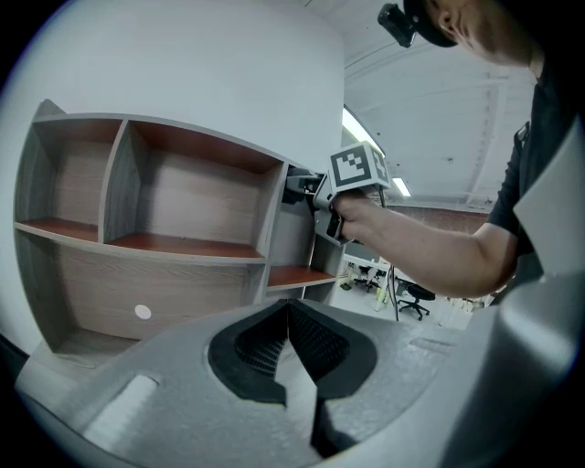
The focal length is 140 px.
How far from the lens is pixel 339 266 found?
425mm

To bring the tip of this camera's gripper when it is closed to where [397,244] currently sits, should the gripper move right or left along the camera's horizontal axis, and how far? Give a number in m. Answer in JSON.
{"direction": "right", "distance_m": 0.146}

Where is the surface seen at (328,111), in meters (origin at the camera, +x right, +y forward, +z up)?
(0.173, 0.497, 0.550)

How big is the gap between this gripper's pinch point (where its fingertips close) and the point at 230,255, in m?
0.184

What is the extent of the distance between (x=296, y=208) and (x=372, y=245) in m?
0.308

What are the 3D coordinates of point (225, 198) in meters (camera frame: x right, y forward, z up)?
(-0.168, 0.332, 0.085)

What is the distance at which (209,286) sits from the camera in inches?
13.23

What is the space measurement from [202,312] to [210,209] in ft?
0.973

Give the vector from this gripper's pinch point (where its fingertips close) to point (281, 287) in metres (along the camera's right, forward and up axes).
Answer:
(-0.030, 0.195, -0.075)

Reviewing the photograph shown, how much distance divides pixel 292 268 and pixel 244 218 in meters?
0.223

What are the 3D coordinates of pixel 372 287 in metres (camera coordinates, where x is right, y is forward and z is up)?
(1.924, 2.838, -1.311)

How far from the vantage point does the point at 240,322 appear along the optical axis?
0.235ft

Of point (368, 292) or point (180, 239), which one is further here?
point (368, 292)

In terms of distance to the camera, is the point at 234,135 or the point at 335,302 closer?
the point at 234,135

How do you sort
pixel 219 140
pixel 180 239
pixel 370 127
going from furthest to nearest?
pixel 370 127
pixel 180 239
pixel 219 140

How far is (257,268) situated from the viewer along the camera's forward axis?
1.009ft

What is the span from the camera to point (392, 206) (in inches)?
176.27

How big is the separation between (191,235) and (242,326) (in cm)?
32.0

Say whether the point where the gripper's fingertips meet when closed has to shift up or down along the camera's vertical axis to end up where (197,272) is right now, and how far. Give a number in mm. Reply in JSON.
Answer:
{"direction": "down", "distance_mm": 55}

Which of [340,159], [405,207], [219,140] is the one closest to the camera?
[340,159]

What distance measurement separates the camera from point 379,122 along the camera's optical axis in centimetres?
159.1

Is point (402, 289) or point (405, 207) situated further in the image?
point (405, 207)

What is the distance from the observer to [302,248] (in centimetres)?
50.3

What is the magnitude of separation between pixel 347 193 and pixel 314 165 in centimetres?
35.1

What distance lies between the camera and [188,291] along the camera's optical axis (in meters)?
0.306

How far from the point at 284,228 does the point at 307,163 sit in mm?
253

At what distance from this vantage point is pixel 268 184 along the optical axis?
31.6 cm
